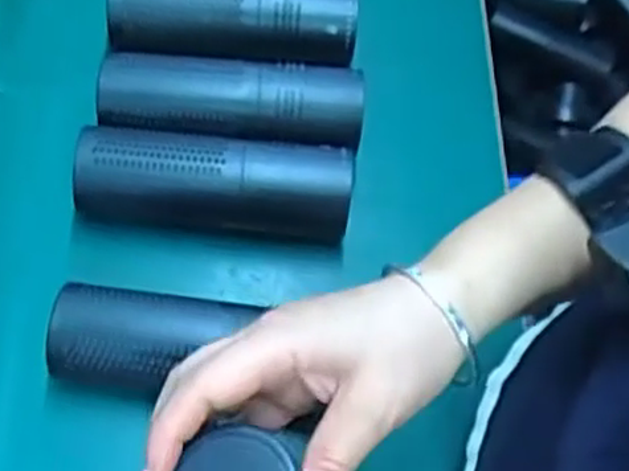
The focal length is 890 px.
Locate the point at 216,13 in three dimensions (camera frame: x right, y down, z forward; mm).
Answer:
(-64, -145, 579)

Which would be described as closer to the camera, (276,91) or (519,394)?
(519,394)

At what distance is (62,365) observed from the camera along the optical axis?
48.0 cm

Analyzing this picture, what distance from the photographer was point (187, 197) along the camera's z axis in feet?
1.72

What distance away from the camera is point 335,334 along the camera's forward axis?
1.129ft

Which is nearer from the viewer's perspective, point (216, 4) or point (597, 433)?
point (597, 433)

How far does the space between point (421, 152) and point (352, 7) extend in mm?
240

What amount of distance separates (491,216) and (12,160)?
1.112 ft

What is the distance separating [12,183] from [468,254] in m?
0.34

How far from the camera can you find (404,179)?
31.74 inches

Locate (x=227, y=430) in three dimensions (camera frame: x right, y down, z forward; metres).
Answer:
(-0.034, 0.075, 0.342)

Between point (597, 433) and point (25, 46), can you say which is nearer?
point (597, 433)

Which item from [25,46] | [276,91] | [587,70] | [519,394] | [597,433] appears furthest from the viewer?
[587,70]

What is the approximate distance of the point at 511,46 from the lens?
1.16 meters

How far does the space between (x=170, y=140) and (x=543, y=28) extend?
77.8 cm

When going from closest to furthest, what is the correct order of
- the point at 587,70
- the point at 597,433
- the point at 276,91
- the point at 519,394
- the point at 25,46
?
the point at 597,433, the point at 519,394, the point at 276,91, the point at 25,46, the point at 587,70

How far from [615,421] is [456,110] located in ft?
1.69

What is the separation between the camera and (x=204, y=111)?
0.55 meters

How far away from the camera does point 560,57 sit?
1174mm

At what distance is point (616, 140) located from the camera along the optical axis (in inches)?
14.31

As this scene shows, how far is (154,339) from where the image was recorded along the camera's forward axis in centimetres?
47.1

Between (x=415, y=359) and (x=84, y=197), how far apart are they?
0.873ft

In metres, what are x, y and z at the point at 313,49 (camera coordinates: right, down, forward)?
(-0.001, -0.125, 0.595)
